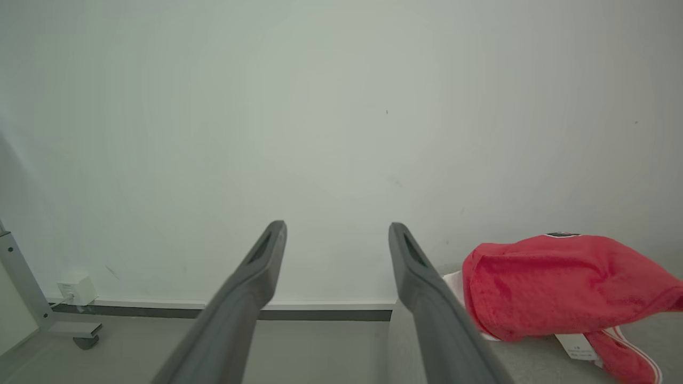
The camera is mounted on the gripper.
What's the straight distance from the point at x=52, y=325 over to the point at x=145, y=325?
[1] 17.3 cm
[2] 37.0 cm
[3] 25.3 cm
3
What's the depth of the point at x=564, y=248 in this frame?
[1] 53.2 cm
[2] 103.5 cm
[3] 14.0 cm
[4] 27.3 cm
4
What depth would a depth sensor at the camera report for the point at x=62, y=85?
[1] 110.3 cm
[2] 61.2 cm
2
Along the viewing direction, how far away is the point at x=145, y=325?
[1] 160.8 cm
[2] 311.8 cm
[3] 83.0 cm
3
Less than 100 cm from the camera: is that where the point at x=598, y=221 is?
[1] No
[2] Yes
2
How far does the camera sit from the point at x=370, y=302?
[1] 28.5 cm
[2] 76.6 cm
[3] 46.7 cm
2
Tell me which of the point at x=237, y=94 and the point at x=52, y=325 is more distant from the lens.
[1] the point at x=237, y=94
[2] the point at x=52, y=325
2
